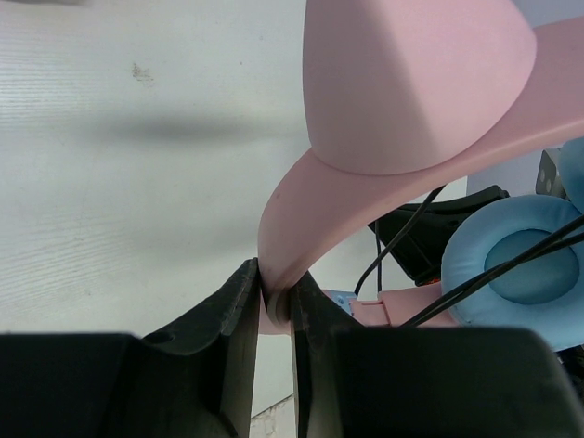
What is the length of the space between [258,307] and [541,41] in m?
0.115

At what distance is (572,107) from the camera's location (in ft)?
0.243

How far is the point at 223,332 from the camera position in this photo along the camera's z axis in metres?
0.076

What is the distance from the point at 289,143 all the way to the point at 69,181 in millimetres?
241

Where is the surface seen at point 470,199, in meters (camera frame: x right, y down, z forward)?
(0.153, -0.016, 0.311)

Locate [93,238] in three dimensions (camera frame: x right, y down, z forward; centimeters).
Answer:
(-18.3, 1.8, 33.0)

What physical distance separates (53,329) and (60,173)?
5.55 inches

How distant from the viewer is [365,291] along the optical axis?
1.931 feet

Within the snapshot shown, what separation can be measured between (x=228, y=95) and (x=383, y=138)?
0.332 meters

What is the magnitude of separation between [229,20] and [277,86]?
8.4 centimetres

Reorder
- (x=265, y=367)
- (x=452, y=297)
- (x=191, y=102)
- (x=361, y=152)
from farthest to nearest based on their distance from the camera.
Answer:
(x=265, y=367) > (x=191, y=102) > (x=452, y=297) > (x=361, y=152)

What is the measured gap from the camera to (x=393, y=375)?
1.22 inches

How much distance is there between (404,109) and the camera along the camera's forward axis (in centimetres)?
8.3

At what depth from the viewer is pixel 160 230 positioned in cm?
36.8

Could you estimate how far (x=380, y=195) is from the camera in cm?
8.8

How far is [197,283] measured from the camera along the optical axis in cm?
40.5

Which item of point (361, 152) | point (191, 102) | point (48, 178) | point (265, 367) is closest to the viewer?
point (361, 152)

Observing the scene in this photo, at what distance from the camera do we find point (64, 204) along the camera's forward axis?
1.021 ft

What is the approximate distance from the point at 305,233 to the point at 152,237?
0.977 ft

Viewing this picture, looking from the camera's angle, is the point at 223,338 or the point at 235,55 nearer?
the point at 223,338

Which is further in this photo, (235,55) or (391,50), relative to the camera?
(235,55)

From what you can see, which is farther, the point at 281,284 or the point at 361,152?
the point at 281,284

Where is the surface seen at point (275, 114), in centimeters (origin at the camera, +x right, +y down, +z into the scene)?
(-2.0, -12.2, 42.7)
